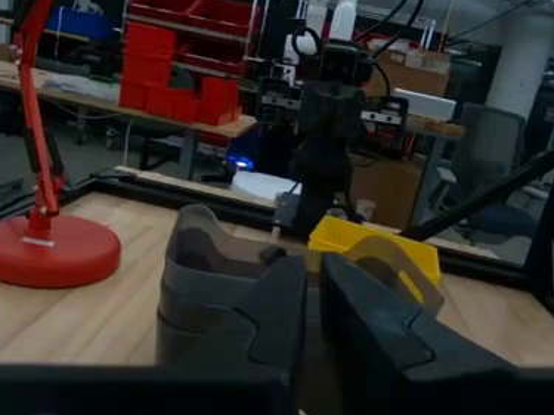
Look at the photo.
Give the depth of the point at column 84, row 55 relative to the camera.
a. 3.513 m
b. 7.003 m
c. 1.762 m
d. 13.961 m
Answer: a. 3.513 m
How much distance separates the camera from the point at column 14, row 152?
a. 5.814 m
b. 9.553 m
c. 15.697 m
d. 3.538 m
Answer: d. 3.538 m
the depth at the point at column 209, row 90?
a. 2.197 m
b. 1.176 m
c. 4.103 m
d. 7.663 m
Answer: a. 2.197 m
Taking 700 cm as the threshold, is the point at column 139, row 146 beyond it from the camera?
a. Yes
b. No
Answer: b. No
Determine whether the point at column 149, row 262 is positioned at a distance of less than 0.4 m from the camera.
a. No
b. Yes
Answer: a. No
